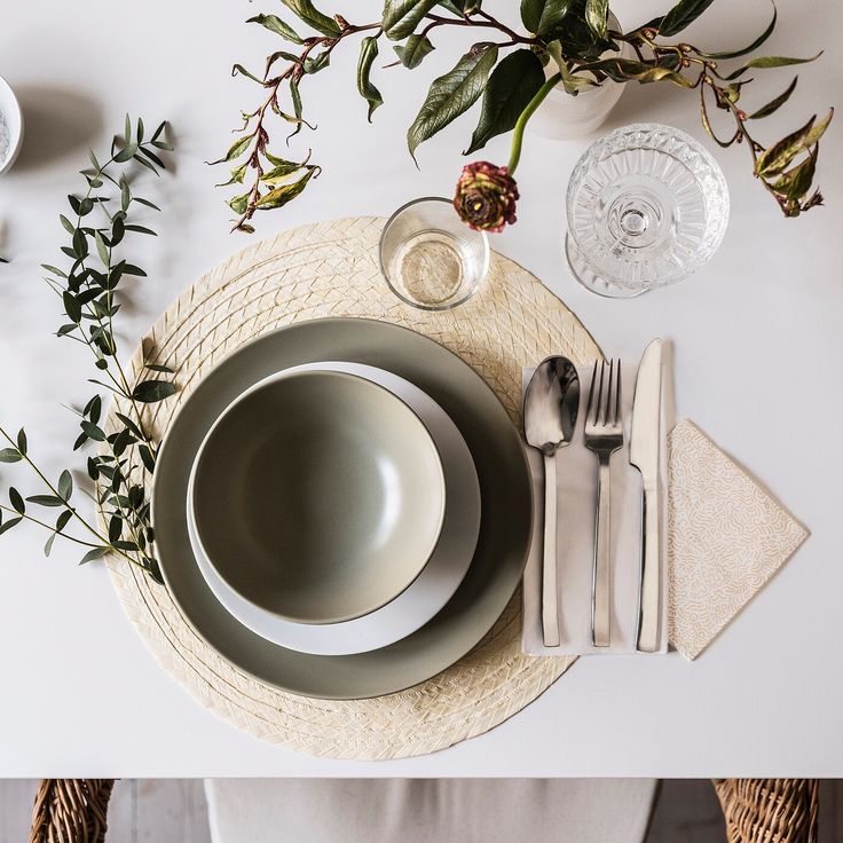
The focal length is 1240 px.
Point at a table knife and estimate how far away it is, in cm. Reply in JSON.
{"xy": [650, 490], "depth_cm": 87.9}
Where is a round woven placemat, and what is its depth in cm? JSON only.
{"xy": [466, 332], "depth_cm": 90.1}
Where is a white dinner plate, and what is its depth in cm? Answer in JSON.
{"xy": [430, 576], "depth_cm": 85.4}
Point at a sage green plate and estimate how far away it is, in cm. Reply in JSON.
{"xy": [493, 490], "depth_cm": 87.0}
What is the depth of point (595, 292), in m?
0.900
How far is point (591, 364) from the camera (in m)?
0.896
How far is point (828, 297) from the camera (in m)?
0.892
